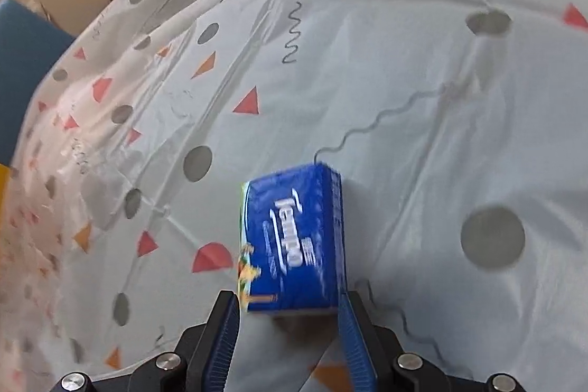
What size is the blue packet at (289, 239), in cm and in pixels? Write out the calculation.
Physical size: about 6.7 cm
Edge pixels: (286, 170), (293, 311)
Size in pixels = sqrt((293 - 286)^2 + (311 - 170)^2) = 141 px
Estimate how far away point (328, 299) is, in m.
0.134
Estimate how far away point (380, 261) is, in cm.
15.4
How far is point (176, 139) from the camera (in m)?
0.278
